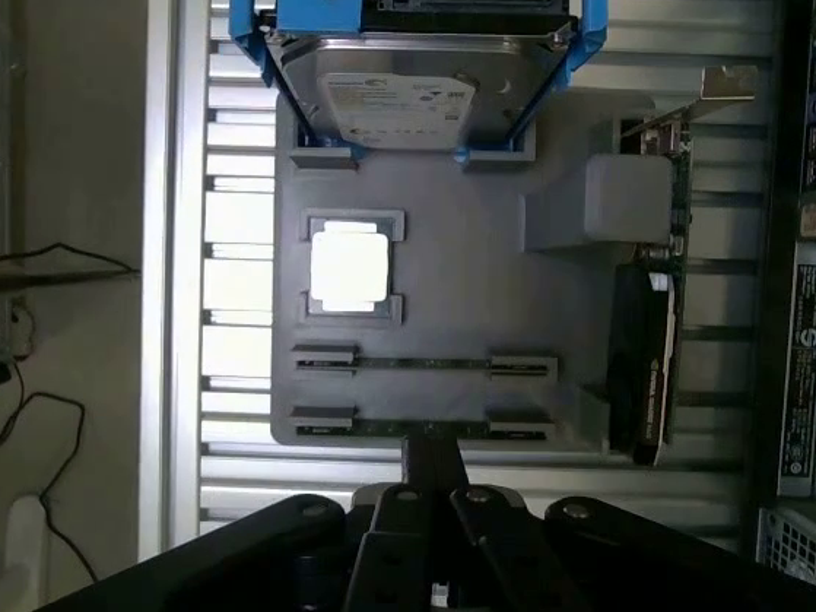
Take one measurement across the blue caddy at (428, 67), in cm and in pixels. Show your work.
True size ~ 11.0 cm
Endpoints: (254, 62), (571, 72)
Size in pixels = sqrt((571 - 254)**2 + (72 - 62)**2) = 317 px
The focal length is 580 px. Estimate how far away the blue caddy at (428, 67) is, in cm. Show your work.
Depth = focal length * true size / size in pixels = 580 * 11.0 / 317 = 20.1 cm
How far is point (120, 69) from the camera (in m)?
1.17
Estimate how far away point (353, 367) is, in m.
0.31
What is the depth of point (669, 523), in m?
0.34
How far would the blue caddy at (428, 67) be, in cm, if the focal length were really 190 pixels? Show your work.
Depth = focal length * true size / size in pixels = 190 * 11.0 / 317 = 6.6 cm
